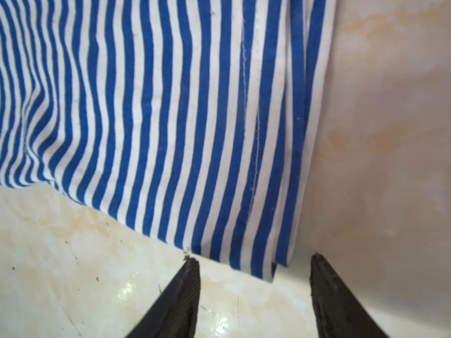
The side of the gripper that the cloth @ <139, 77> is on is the left.
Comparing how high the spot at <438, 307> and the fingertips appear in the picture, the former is lower.
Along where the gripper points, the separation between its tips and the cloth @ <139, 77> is 4.2 cm.
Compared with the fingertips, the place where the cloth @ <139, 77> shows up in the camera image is higher.
